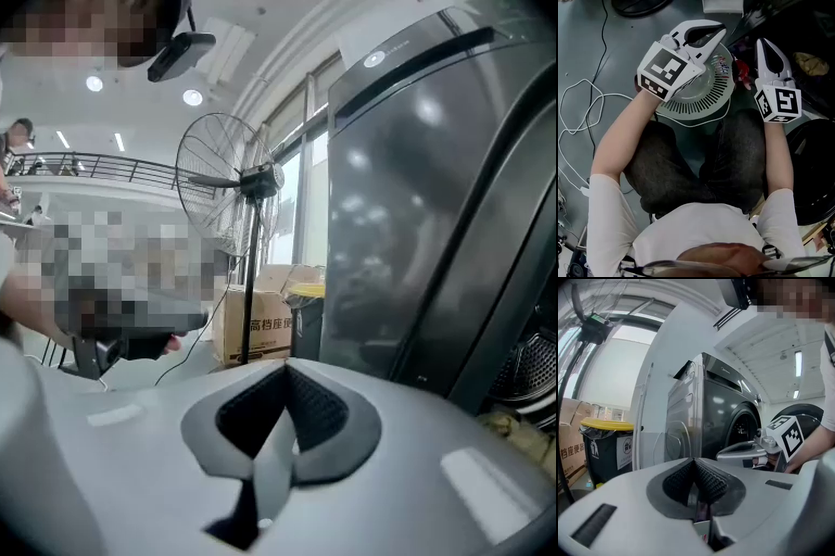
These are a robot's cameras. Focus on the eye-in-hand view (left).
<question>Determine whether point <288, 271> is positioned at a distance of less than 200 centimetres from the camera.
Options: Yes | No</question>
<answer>Yes</answer>
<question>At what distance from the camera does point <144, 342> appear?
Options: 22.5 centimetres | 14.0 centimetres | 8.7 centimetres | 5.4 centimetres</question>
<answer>14.0 centimetres</answer>
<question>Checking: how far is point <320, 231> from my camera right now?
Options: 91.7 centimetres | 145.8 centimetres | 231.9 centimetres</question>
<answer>145.8 centimetres</answer>
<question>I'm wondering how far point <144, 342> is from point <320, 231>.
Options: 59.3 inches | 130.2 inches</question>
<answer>59.3 inches</answer>
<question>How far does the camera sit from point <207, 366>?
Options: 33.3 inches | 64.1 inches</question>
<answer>33.3 inches</answer>
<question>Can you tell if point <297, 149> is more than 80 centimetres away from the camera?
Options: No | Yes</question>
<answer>Yes</answer>
